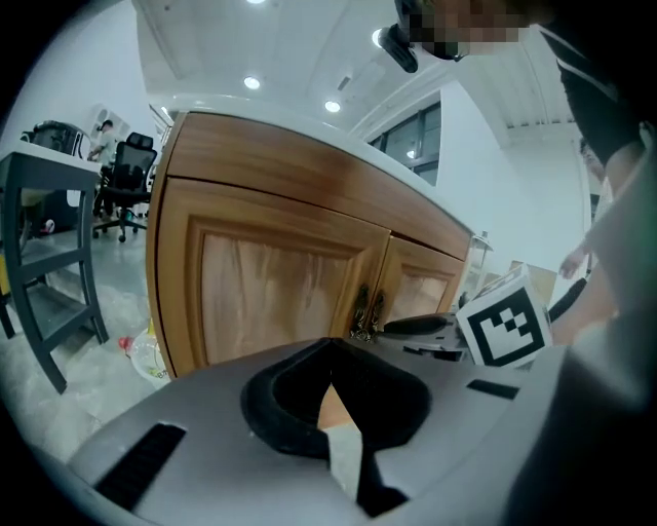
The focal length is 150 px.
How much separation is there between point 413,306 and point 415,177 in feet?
0.77

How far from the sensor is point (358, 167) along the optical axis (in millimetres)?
169

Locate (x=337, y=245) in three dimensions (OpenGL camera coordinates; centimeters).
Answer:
(1.0, 2.1, -18.4)

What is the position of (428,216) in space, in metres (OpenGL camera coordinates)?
(0.168, 0.078, -0.230)

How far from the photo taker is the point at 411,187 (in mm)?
203

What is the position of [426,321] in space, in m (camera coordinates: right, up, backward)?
(0.142, -0.086, -0.196)

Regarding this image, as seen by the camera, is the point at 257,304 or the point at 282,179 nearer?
the point at 282,179

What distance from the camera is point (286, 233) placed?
0.16 metres

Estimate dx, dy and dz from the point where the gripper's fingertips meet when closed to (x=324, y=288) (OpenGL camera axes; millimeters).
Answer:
(-13, 20, -86)

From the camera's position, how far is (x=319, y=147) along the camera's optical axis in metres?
0.15

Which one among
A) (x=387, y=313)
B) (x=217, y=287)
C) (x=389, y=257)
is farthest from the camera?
(x=387, y=313)

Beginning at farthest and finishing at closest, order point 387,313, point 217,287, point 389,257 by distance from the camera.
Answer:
point 387,313 → point 389,257 → point 217,287

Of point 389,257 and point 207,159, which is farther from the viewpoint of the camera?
point 389,257

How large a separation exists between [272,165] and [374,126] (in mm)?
6168

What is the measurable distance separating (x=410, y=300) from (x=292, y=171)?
0.28 metres

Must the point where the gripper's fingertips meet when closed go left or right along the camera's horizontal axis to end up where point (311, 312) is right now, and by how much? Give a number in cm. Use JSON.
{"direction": "left", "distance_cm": 3.1}

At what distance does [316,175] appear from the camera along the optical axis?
0.509ft

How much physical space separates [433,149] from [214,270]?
4434mm

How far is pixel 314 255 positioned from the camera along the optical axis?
7.12 inches

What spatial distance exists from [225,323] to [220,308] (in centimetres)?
2.0

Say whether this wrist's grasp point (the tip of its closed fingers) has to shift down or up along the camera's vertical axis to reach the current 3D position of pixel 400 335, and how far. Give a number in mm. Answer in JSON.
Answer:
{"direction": "down", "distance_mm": 39}

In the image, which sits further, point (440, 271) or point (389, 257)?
point (440, 271)

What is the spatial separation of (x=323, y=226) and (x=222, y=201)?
0.11 meters

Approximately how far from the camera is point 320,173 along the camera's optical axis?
0.512 ft

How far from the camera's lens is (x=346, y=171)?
16.5 centimetres

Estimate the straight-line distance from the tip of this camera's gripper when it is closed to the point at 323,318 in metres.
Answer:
0.10

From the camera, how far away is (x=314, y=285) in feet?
0.62
